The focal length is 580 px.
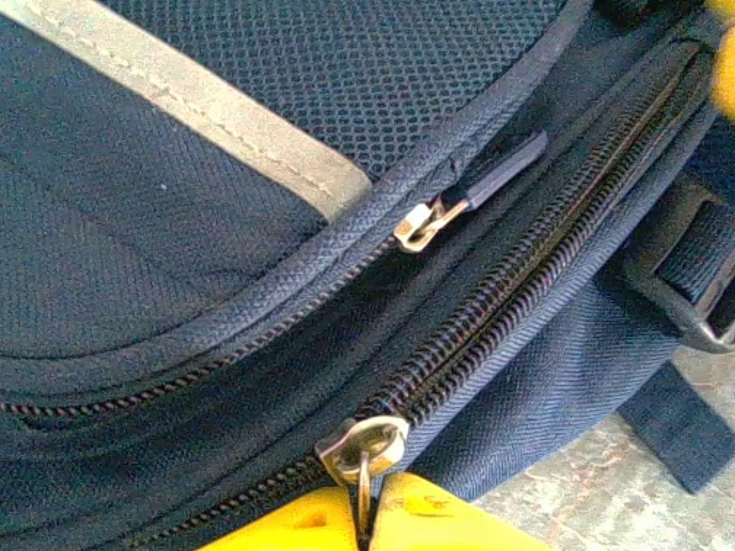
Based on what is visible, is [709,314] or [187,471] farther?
[709,314]

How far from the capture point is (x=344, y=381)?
10.0 cm

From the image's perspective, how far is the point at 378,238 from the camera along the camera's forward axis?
10.0cm

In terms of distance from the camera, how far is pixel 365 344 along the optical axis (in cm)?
10.3

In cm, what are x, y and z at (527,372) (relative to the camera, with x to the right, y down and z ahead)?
(4.0, 2.4, 14.4)

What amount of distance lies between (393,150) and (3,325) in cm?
7.0

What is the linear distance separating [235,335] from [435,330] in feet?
0.110

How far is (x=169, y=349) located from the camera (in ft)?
0.291

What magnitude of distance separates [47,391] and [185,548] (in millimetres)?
38

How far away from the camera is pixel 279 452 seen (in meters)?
0.097

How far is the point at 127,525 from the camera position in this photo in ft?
0.326

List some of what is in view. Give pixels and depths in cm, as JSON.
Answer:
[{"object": "strap buckle", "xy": [702, 277], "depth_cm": 14.4}]

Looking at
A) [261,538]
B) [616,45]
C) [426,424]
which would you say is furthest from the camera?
[616,45]

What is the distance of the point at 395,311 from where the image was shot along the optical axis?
0.107m

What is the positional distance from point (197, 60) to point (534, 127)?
72 mm

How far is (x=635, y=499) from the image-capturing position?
178 millimetres

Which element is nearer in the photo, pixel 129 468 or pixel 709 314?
pixel 129 468

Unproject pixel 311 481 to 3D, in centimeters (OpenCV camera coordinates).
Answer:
(-1.0, 3.5, 9.6)
